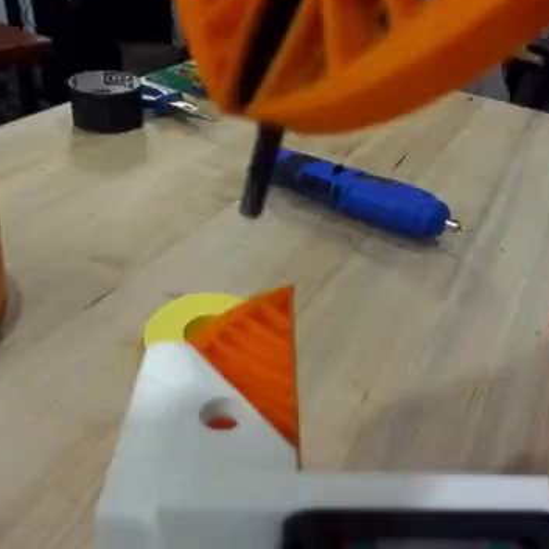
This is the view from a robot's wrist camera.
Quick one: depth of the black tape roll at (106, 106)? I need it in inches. That's 26.0 in.
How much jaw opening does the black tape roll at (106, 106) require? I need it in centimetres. I'd estimate 7.8 cm.
